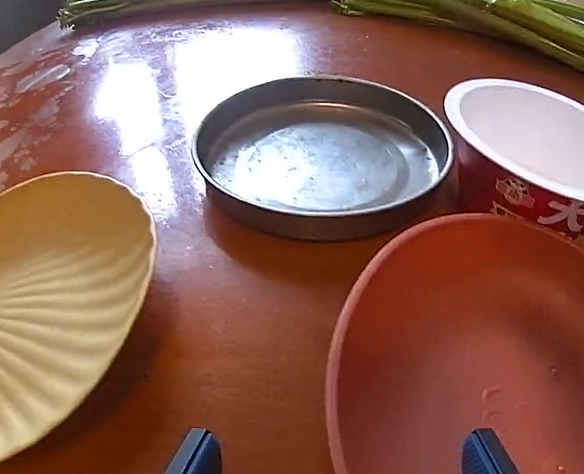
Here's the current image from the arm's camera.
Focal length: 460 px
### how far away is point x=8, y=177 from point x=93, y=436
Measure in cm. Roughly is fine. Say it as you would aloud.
twenty-one centimetres

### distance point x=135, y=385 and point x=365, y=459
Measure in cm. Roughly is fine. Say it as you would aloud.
nine centimetres

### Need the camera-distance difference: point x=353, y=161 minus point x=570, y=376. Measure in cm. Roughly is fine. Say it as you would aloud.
eleven centimetres

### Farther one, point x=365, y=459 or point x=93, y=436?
point x=93, y=436

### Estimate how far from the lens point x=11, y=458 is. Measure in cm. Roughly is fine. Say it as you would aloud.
fourteen centimetres

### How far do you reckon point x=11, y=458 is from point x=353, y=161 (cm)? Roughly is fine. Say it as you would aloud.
twenty-two centimetres

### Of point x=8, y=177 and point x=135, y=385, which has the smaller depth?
point x=135, y=385

